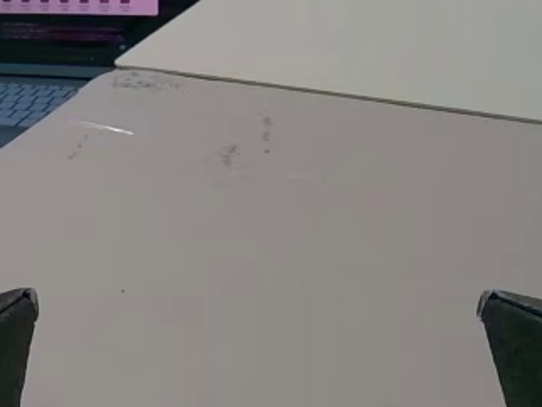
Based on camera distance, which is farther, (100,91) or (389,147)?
(100,91)

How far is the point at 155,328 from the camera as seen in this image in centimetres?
16.4

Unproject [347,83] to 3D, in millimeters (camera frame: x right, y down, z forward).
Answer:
(34, -54, 317)

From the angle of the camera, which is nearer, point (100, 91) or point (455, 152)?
point (455, 152)

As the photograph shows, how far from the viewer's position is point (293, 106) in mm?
297

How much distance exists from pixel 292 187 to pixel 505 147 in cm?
8.6

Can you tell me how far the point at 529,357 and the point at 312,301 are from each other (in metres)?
0.088

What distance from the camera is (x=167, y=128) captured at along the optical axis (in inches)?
10.96

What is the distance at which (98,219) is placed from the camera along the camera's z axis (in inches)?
8.48

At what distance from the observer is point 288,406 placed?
0.143 meters

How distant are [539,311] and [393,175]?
6.05 inches

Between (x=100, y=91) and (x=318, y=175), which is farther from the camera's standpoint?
(x=100, y=91)

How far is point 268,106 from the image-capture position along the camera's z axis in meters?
0.297

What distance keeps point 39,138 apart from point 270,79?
0.363 feet

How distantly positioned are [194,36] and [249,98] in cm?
9.2

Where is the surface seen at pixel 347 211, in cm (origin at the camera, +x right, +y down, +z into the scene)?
(2.4, 0.3, 22.1)

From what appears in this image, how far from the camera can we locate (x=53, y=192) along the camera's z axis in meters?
0.232

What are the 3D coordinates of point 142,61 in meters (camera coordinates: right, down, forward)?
(-0.066, -0.072, 0.343)

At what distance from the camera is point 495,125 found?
0.915ft

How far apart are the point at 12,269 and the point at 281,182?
0.320 ft

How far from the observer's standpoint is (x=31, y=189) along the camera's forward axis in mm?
233
